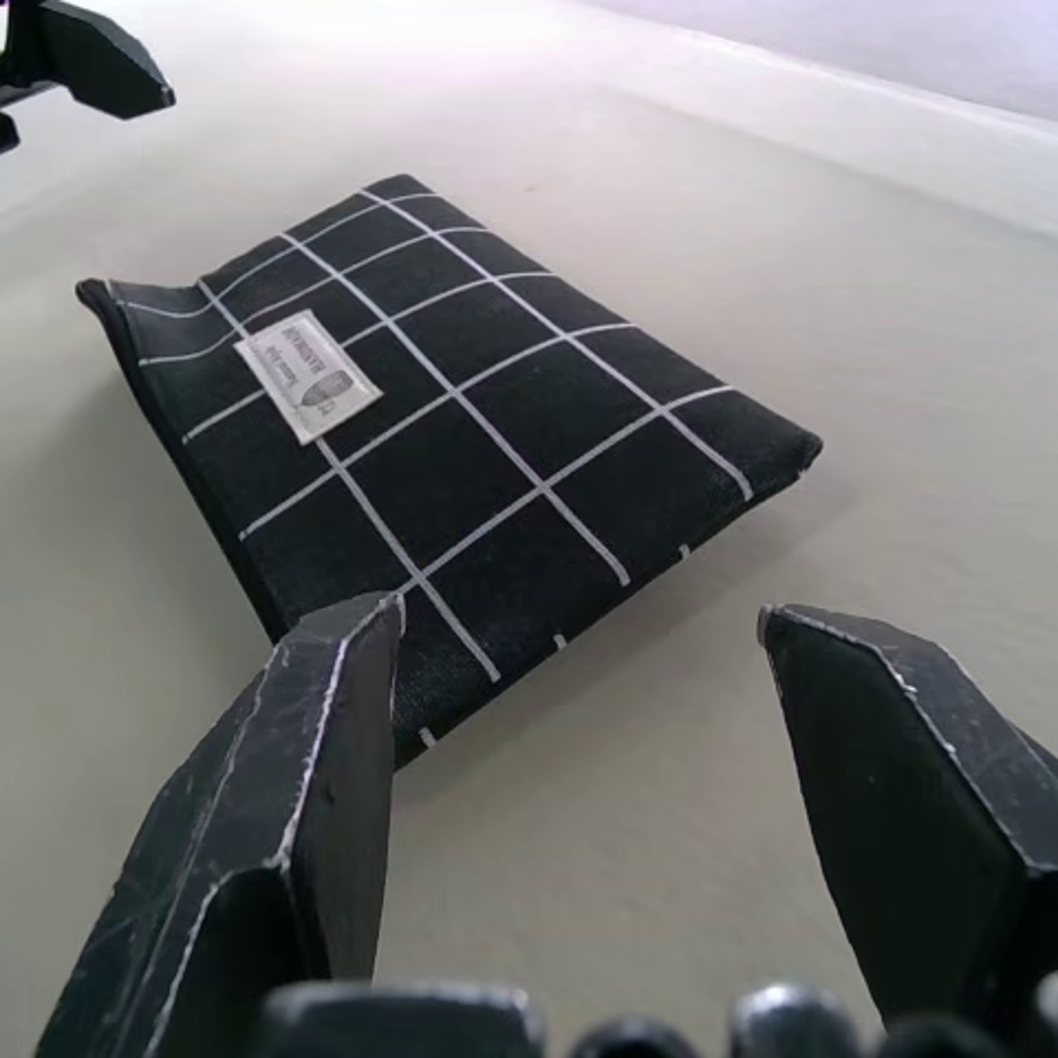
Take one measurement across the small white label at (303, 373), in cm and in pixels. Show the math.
Actual size ≈ 2.4 cm
Endpoints: (271, 396), (340, 348)
Apparent size = √((340 - 271)² + (396 - 348)²) = 84 px
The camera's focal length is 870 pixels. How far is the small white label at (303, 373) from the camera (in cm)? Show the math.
Distance from the camera = focal length · actual size / apparent size = 870 · 2.4 / 84 = 24.9 cm
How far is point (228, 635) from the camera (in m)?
0.231
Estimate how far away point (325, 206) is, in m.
0.349
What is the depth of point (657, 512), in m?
0.188
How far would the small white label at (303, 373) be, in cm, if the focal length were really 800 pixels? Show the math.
Distance from the camera = focal length · actual size / apparent size = 800 · 2.4 / 84 = 22.9 cm
